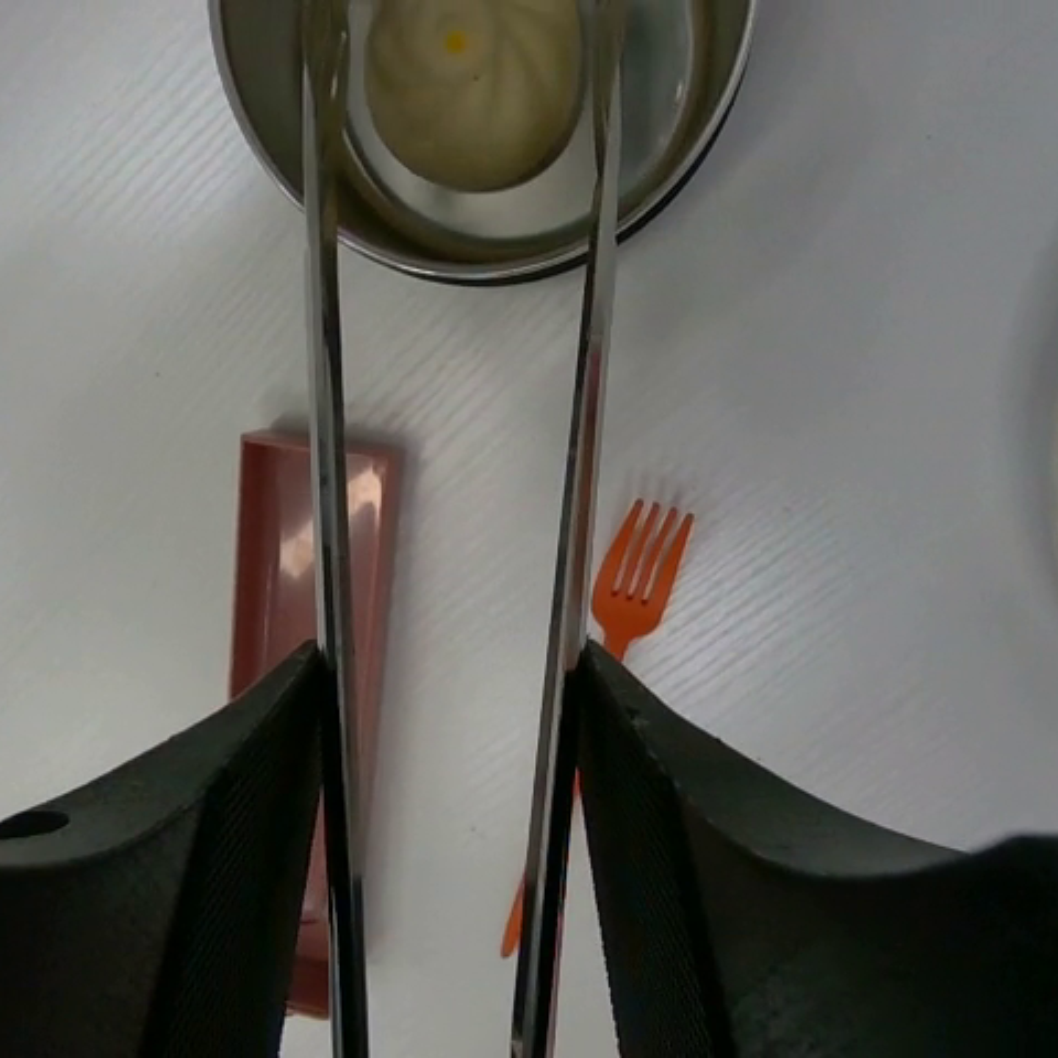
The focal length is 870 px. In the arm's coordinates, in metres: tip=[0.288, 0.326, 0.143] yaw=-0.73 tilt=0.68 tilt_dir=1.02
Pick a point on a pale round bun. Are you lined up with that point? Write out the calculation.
Pale round bun: pixel (474, 89)
Going straight down, the gripper lands at: (511, 518)
Gap right in the image ≈ -0.007 m
Gap up in the image ≈ 0.113 m
Image right, in the arm's axes = (cos(yaw), sin(yaw)) = (cos(-0.73), sin(-0.73)) = (0.745, -0.667)
Image up, in the arm's axes = (-sin(yaw), cos(yaw)) = (0.667, 0.745)
Move = gap right · image right + gap up · image up = -0.007 · (0.745, -0.667) + 0.113 · (0.667, 0.745) = (0.070, 0.089) m
Target = tip + move = (0.288, 0.326) + (0.070, 0.089) = (0.358, 0.415) m
Distance to move = √(0.070² + 0.089²) = 0.113 m
Lined up (within 0.02 m)? 0.113 ≥ 0.02, so no
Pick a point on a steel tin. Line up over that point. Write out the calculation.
Steel tin: pixel (481, 247)
Going straight down, the gripper lands at: (511, 518)
Gap right in the image ≈ -0.009 m
Gap up in the image ≈ 0.081 m
Image right, in the arm's axes = (cos(yaw), sin(yaw)) = (cos(-0.73), sin(-0.73)) = (0.745, -0.667)
Image up, in the arm's axes = (-sin(yaw), cos(yaw)) = (0.667, 0.745)
Move = gap right · image right + gap up · image up = -0.009 · (0.745, -0.667) + 0.081 · (0.667, 0.745) = (0.047, 0.066) m
Target = tip + move = (0.288, 0.326) + (0.047, 0.066) = (0.335, 0.392) m
Distance to move = √(0.047² + 0.066²) = 0.081 m
Lined up before moving (within 0.02 m)? 0.081 ≥ 0.02, so no
